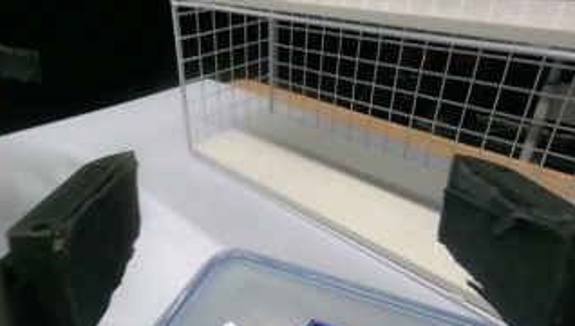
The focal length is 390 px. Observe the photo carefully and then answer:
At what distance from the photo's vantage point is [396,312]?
29.9 centimetres

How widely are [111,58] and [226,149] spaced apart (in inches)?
20.14

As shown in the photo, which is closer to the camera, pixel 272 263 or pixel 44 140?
pixel 272 263

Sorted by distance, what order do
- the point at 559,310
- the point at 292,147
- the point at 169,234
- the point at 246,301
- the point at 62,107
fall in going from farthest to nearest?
1. the point at 62,107
2. the point at 292,147
3. the point at 169,234
4. the point at 246,301
5. the point at 559,310

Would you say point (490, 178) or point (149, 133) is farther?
point (149, 133)

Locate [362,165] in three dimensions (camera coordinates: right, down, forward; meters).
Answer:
(0.085, 0.003, 0.462)

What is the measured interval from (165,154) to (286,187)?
181 millimetres

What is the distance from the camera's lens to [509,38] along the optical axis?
0.23 m

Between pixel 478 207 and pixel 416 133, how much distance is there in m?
0.51

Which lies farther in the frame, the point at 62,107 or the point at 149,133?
the point at 62,107

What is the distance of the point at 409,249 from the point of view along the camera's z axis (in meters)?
0.34

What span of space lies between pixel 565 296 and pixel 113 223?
81 mm

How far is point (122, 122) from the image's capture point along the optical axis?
586 millimetres

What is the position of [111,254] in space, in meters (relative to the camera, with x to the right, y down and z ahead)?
(-0.036, 0.019, 0.078)

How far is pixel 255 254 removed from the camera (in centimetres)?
34.3

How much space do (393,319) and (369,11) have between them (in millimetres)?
219

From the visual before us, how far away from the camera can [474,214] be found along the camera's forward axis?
87mm

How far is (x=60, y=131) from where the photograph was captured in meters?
0.55

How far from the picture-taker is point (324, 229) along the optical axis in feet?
1.24

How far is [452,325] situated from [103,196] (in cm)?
28.8

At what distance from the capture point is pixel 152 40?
0.89 metres

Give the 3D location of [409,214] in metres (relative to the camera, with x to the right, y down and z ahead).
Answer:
(0.114, 0.048, 0.383)

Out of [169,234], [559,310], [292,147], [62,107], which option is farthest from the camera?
[62,107]
